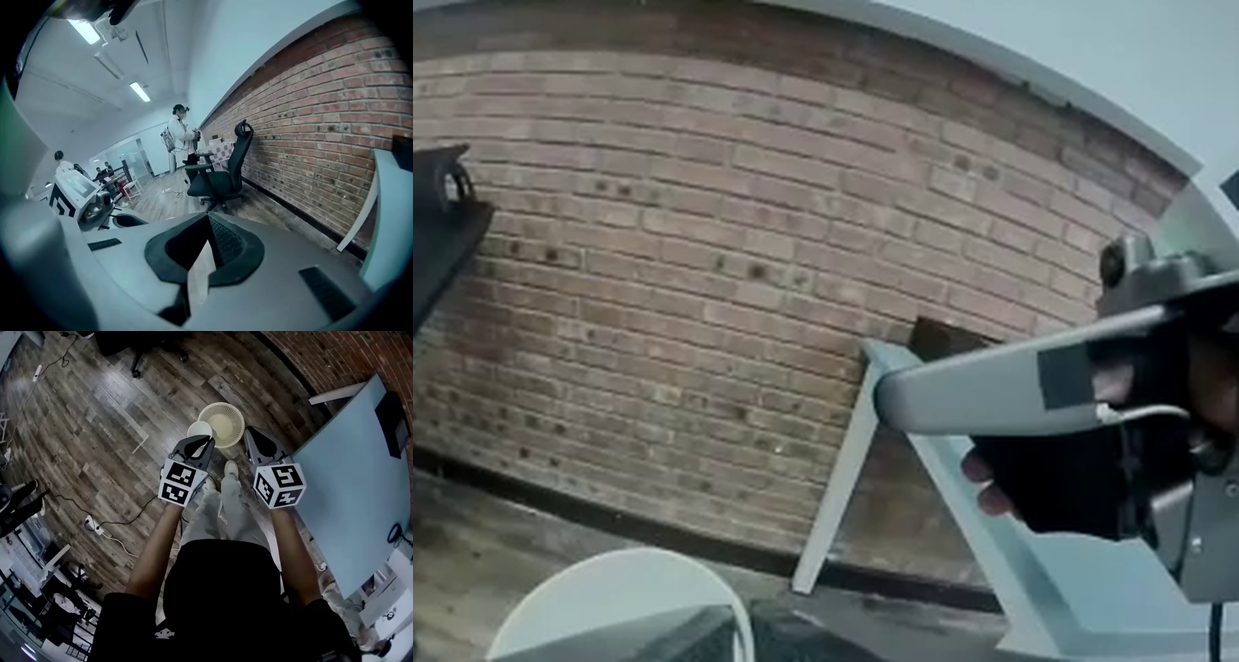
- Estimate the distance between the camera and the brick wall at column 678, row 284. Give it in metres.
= 0.924
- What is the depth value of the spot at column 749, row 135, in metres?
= 0.880
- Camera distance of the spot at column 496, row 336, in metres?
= 0.890
